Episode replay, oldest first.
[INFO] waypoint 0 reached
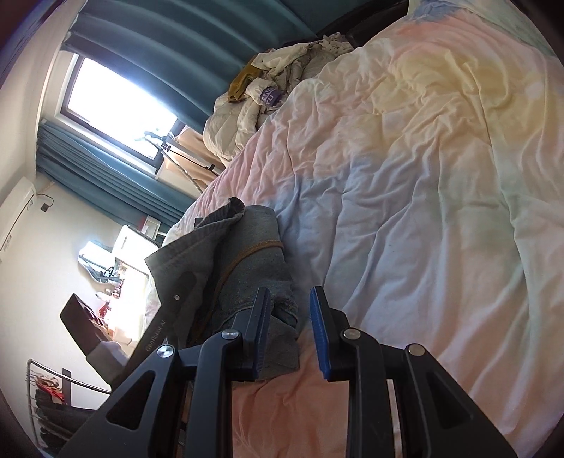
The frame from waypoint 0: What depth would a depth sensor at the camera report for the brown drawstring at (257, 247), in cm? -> 26.9 centimetres
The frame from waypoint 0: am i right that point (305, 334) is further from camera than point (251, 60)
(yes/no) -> no
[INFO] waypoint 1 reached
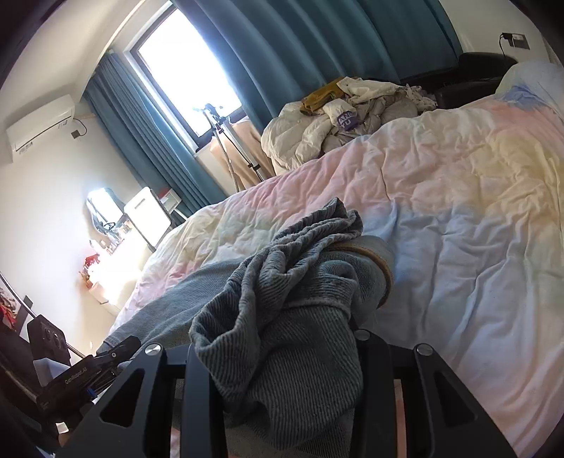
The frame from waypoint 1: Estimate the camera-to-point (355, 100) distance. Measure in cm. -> 86.7 centimetres
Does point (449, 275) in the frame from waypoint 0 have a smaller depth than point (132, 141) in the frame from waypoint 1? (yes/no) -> yes
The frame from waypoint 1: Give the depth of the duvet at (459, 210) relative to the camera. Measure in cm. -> 24.8 centimetres
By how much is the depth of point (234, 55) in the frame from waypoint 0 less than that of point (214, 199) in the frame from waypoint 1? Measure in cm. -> 83.2 centimetres
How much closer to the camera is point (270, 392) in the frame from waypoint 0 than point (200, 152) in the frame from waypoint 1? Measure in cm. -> 148.3 centimetres
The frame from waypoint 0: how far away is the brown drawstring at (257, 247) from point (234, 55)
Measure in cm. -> 142.2 centimetres
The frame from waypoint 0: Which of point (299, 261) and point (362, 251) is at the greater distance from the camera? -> point (299, 261)
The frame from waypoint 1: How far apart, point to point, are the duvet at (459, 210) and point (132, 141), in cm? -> 230.9 centimetres
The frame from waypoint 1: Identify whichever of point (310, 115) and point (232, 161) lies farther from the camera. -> point (232, 161)
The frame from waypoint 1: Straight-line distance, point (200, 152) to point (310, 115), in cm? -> 103.9 centimetres
